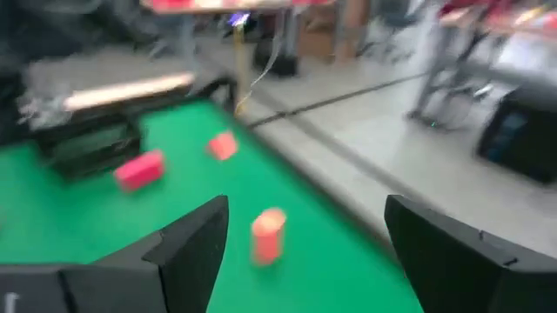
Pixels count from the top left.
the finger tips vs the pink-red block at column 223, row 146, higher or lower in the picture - Lower.
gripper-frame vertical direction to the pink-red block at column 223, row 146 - Down.
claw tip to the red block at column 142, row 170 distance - 38.6 cm.
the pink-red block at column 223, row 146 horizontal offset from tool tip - Left by 11.5 cm.
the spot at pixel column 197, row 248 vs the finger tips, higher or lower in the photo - Lower.
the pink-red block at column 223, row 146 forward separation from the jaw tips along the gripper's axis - 38.7 cm.
